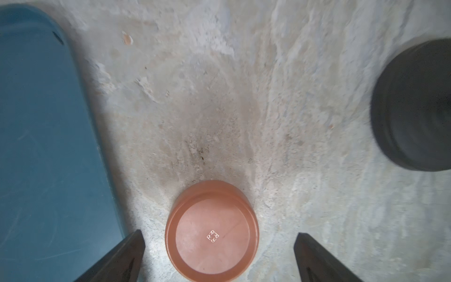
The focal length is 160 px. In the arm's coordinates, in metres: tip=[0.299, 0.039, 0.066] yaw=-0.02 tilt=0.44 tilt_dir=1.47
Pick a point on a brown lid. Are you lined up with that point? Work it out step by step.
Brown lid: at (212, 234)
Spot straight below the gripper: (217, 210)
Gap right in the image ≈ -0.005 m
Gap up in the image ≈ -0.021 m
Image right, in the arm's axes = (cos(yaw), sin(yaw)) = (cos(-0.02), sin(-0.02)) = (1.000, -0.020)
Image up, in the arm's axes = (-sin(yaw), cos(yaw)) = (0.020, 1.000)
Move = gap right · image right + gap up · image up = -0.005 · (1.000, -0.020) + (-0.021) · (0.020, 1.000) = (-0.005, -0.021) m
New position = tip + move = (0.299, 0.039) + (-0.005, -0.021) = (0.294, 0.018) m
Length of the move = √((-0.005)² + (-0.021)²) = 0.022 m
Lined up (within 0.02 m)? 0.022 ≥ 0.02, so no
